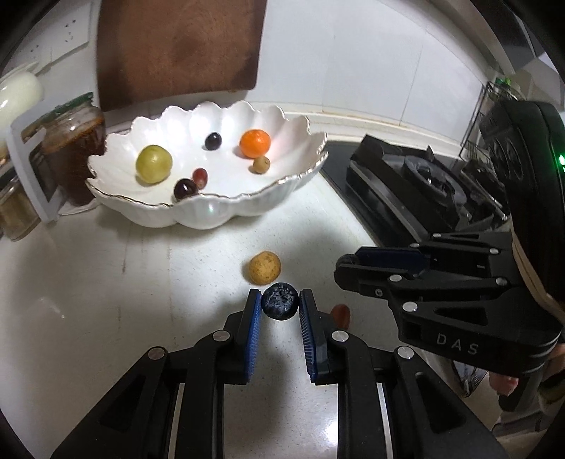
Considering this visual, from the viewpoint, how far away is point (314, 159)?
0.710 feet

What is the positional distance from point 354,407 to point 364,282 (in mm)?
89

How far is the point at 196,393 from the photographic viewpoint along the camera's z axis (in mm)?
48

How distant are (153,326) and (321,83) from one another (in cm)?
46.7

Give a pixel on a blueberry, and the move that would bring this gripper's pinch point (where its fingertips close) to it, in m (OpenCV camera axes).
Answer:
[280,305], offset (0.000, 0.001, -0.015)

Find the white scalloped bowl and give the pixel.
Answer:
(226, 212)

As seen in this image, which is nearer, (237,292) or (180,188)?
(237,292)

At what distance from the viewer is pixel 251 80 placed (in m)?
0.280

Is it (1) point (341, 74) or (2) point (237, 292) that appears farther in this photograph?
(1) point (341, 74)

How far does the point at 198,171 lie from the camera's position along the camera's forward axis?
232 mm

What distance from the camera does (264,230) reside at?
0.708ft

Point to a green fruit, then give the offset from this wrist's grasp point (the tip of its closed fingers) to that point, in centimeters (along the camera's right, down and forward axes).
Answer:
(154,164), offset (-14.6, -12.2, 8.2)

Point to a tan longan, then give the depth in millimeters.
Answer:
[265, 267], 161 millimeters

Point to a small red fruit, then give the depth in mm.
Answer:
(341, 315), 151 mm

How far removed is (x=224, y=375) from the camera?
0.211 feet

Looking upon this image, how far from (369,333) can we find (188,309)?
14.5cm

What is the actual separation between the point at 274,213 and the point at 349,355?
0.186 metres

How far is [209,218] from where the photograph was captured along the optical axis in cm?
15.5

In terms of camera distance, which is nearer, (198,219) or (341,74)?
(198,219)

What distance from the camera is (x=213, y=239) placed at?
0.201 m

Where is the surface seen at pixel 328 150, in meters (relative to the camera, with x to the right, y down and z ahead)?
(0.085, -0.158, 0.355)

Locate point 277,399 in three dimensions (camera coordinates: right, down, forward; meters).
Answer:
(-0.002, 0.106, 0.117)
